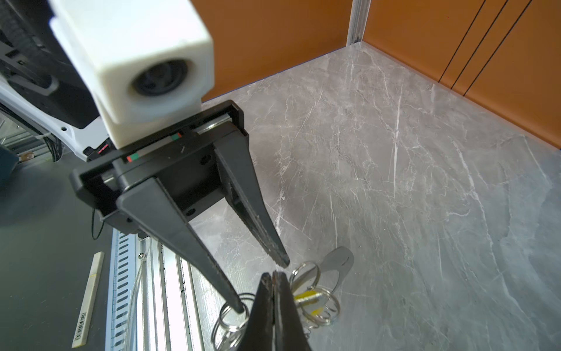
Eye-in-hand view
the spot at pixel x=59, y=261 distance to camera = 37.2 cm.
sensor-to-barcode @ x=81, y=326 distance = 30.2 cm.
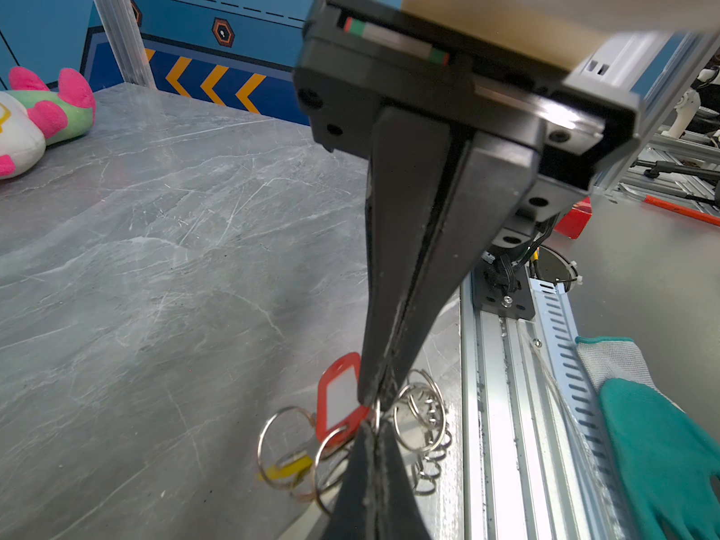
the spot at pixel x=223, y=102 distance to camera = 69.7 cm.
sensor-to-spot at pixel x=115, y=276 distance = 31.7 cm.
